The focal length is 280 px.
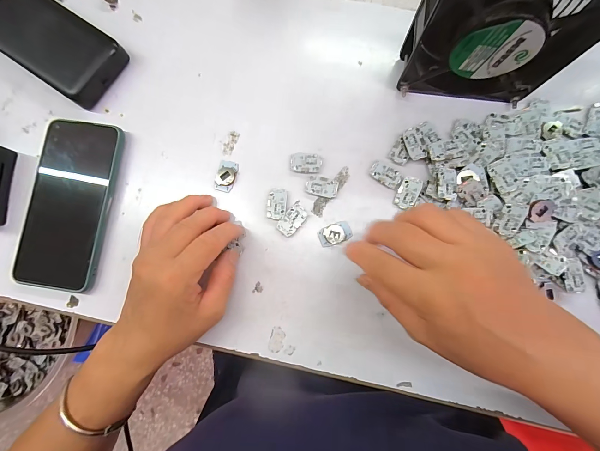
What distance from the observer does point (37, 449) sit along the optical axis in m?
0.215

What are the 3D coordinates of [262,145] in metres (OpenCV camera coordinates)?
(-0.038, -0.080, 0.282)

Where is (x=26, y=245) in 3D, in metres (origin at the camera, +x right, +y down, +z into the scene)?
(-0.260, 0.019, 0.268)

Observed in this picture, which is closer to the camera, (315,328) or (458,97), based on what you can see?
(315,328)

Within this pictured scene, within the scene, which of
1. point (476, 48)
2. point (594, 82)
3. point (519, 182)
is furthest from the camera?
point (594, 82)

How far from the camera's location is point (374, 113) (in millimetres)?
279

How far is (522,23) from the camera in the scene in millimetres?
193

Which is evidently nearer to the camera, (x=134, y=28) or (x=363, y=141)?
(x=363, y=141)

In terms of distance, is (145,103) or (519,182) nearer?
(519,182)

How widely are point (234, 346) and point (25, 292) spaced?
22.5 cm

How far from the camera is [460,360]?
0.170m

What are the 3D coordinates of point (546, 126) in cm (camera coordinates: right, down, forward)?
(22.6, -9.0, 25.9)

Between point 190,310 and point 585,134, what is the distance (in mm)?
382

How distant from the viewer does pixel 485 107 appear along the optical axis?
0.911 ft

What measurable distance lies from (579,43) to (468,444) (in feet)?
0.961

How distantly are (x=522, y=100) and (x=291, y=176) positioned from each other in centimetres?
23.4

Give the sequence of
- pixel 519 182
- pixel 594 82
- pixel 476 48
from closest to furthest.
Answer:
pixel 476 48 < pixel 519 182 < pixel 594 82

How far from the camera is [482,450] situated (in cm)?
18.2

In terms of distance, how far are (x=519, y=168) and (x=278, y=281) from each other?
24.1cm

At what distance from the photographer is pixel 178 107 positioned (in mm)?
293

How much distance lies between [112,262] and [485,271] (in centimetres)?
31.2

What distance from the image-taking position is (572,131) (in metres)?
0.264

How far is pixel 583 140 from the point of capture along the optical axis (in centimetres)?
26.0
